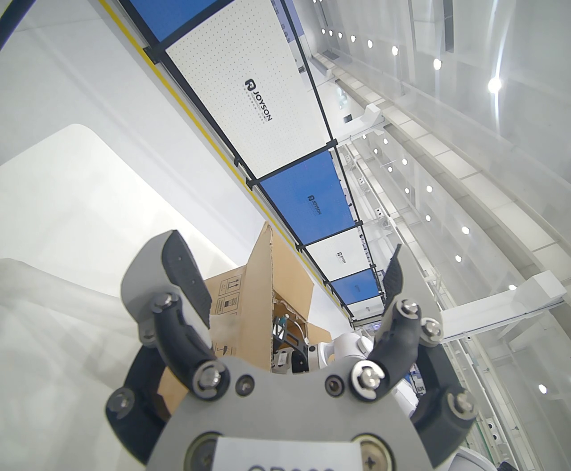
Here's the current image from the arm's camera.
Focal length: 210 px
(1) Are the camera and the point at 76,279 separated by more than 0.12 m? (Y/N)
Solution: Y
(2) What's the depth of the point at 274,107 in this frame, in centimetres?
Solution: 205.9
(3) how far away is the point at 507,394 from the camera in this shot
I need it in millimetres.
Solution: 5925
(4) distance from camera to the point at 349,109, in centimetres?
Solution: 907.4
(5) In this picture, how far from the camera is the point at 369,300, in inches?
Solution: 206.7
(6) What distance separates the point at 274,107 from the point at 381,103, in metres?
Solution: 9.355
